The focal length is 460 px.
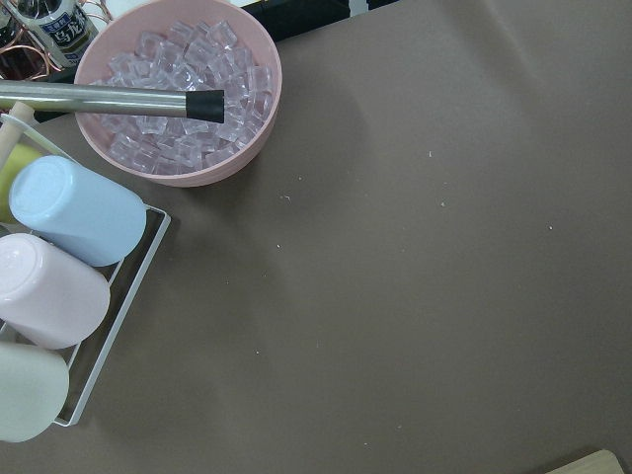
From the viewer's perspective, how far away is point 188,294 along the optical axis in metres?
0.478

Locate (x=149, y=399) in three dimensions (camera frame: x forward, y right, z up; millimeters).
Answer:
(451, -164, -157)

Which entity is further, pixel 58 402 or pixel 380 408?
pixel 380 408

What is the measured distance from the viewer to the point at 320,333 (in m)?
0.462

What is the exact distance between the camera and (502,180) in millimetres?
500

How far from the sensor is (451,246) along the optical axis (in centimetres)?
48.2

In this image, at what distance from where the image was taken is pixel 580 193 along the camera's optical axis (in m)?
0.493

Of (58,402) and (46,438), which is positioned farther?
(46,438)

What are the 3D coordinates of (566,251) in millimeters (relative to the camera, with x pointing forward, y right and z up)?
(476, 259, -12)

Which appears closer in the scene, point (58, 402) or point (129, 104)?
point (58, 402)

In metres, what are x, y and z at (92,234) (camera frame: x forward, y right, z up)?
(0.364, -0.178, 0.004)

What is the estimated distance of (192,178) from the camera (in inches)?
16.43

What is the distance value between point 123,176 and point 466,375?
1.385 feet

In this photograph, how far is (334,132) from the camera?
523mm

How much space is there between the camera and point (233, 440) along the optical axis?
0.438 metres

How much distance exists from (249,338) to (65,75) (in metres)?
0.353

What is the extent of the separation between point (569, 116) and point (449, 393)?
1.104ft

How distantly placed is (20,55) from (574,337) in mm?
718

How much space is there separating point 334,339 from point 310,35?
36.3 cm

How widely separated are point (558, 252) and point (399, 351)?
0.196 meters

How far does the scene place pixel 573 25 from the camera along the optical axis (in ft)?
1.805
